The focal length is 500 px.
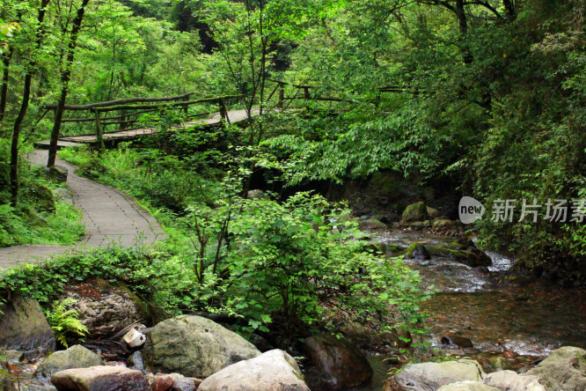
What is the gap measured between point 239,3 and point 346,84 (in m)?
3.91

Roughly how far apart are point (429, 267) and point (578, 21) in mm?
6416

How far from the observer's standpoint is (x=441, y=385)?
5.33 metres

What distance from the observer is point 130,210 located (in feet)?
34.5

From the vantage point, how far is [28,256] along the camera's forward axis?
6.30 meters

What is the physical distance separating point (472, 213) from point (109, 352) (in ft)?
32.5

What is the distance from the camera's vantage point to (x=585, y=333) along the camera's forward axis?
823 centimetres

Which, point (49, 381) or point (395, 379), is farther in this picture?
point (395, 379)

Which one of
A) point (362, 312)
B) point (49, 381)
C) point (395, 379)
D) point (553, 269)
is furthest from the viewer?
point (553, 269)

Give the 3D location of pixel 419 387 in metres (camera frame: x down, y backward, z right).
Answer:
(2.11, -5.39, 1.39)

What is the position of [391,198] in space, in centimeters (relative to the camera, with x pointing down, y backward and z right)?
(12, -1936, 388)

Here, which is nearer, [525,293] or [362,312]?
[362,312]

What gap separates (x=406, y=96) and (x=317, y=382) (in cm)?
924

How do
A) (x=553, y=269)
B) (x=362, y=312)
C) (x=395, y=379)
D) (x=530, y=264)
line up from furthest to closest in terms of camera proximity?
(x=553, y=269)
(x=530, y=264)
(x=362, y=312)
(x=395, y=379)

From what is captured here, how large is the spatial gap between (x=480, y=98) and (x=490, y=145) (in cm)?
182

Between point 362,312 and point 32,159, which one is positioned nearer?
point 362,312

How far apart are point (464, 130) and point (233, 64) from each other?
612 centimetres

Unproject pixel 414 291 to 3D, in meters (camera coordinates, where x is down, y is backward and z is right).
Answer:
(1.16, -5.95, 1.48)

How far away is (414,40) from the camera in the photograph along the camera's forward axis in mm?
12772

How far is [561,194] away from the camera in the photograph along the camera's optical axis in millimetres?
7943

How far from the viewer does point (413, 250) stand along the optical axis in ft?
43.1

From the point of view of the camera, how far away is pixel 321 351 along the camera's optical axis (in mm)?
6240

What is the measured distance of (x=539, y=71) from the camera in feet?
31.8
